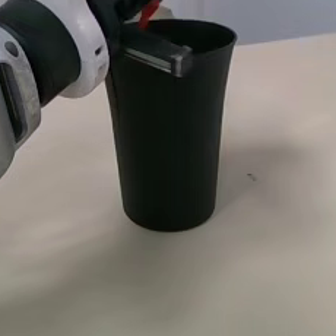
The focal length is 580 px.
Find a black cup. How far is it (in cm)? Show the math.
Position in the image: (173, 126)
Edges: (111, 117), (221, 131)
Size in the image = √((221 - 111)² + (131 - 117)²) = 111 px
Actual size ≈ 6.4 cm
Depth = focal length × actual size / size in the image = 580 × 6.4 / 111 = 33.4 cm
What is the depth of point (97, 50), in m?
0.244
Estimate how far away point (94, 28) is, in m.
0.242
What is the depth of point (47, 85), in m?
0.235
